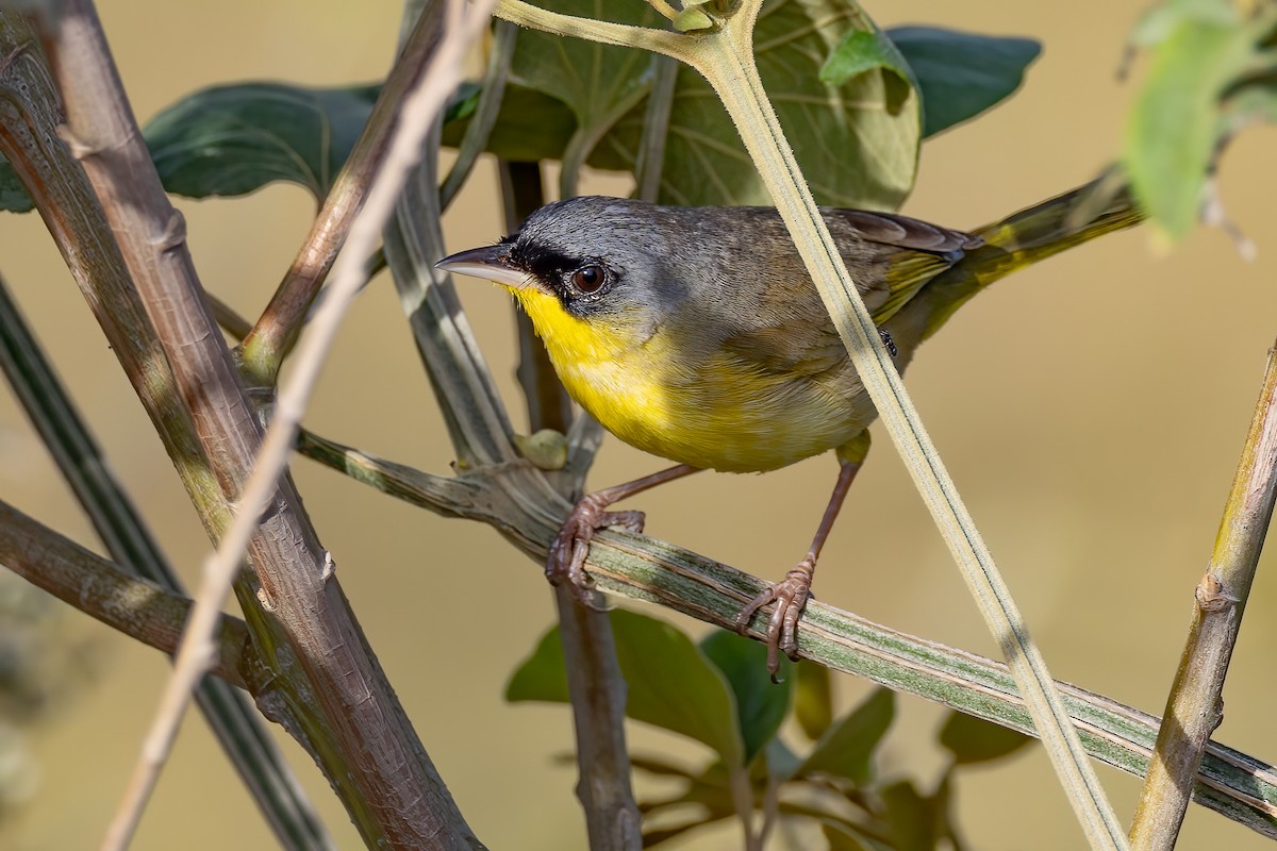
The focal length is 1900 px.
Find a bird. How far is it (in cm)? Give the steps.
Position in the image: (743, 334)
Edges: (560, 376), (1137, 222)
Apparent span = sqrt((1137 - 560)^2 + (376 - 222)^2) = 597 px
True span: about 9.9 cm
Distance from the camera = focal length * true span / apparent span = 1900 * 9.9 / 597 = 31.5 cm
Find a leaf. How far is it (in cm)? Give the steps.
Position in the image: (266, 134)
Edges: (151, 154), (478, 98)
Apparent span = sqrt((478 - 151)^2 + (154 - 98)^2) = 332 px
True span: about 5.0 cm
Distance from the camera = focal length * true span / apparent span = 1900 * 5.0 / 332 = 28.6 cm
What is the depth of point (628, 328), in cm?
31.6
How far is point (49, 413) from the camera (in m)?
0.241
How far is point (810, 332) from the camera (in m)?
0.320
